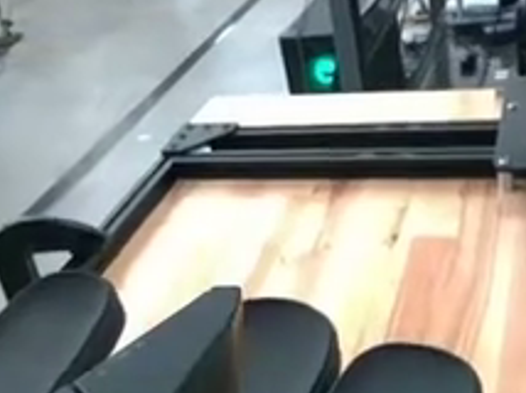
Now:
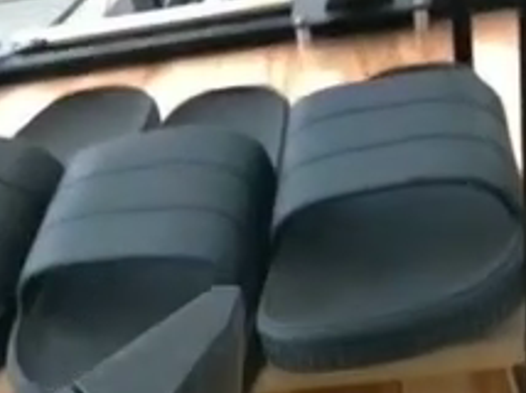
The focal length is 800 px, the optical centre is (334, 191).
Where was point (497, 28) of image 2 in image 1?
out of view
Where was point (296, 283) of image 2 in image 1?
out of view
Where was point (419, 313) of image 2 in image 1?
out of view
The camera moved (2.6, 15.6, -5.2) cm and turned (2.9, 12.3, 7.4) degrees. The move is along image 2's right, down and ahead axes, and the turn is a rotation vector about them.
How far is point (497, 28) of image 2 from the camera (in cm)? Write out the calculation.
Same point in image 1: out of view, so can't triangulate
Depth by eye ≈ 70.0 cm
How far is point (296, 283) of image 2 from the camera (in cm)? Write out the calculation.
Same point in image 1: out of view, so can't triangulate
Depth by eye ≈ 27.1 cm
